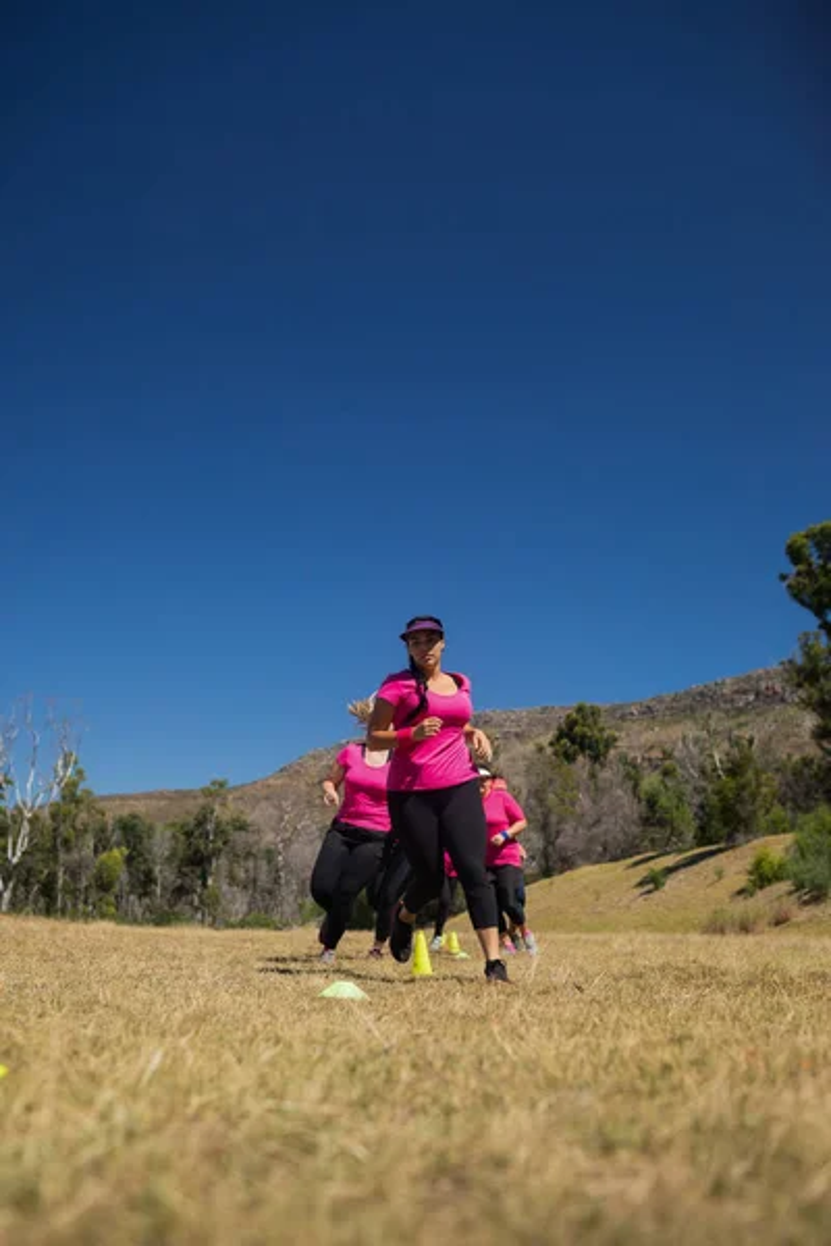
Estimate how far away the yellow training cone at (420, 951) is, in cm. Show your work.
Edges: (415, 932), (425, 978)
Real span ≈ 36.5 cm
Span in pixels = √((425 - 415)² + (978 - 932)²) = 47 px
Focal length ≈ 960 px
Depth = focal length · real span / span in pixels = 960 · 36.5 / 47 = 745.5 cm
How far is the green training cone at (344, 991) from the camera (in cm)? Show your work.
Edges: (321, 992), (368, 995)
Real span ≈ 24.4 cm
Span in pixels = √((368 - 321)² + (995 - 992)²) = 47 px
Depth = focal length · real span / span in pixels = 960 · 24.4 / 47 = 498.4 cm
